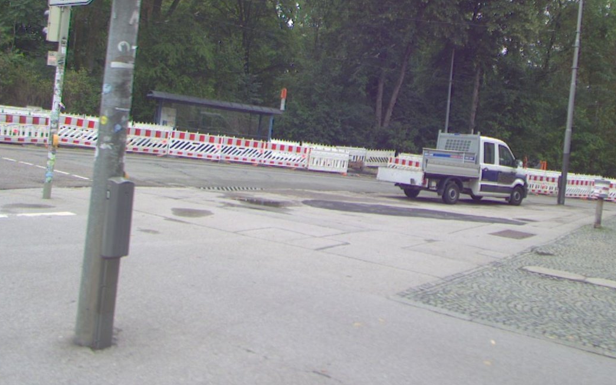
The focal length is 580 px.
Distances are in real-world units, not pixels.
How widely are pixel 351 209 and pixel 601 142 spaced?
3193 centimetres

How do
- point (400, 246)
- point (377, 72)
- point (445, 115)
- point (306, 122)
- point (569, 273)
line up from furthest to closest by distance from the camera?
point (445, 115) > point (377, 72) > point (306, 122) > point (400, 246) > point (569, 273)

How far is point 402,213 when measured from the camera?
533 inches

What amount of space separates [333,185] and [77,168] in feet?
29.1

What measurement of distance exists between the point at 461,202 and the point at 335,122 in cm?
1656

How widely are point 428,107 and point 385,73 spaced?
430 cm

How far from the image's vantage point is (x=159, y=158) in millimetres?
22640

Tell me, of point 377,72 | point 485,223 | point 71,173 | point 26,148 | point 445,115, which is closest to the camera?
point 485,223

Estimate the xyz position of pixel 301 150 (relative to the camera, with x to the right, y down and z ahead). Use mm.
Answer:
(-226, -1844, 26578)

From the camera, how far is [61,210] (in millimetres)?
9328

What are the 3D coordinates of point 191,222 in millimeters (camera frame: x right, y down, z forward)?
(-1776, 436, 9261)

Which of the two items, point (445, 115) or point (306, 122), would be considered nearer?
point (306, 122)

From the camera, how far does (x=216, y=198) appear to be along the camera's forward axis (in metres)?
13.0

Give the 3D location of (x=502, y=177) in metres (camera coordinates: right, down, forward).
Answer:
(6.88, -0.49, 20.04)

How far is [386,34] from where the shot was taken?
117ft

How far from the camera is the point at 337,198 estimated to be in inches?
641

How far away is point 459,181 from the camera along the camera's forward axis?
19.1 metres

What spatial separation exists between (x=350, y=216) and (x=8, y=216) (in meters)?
6.28

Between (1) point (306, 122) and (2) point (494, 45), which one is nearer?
(1) point (306, 122)

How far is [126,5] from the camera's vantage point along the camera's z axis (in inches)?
146

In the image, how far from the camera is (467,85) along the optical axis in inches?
1524

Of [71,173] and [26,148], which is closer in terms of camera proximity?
[71,173]

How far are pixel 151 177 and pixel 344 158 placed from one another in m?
12.5
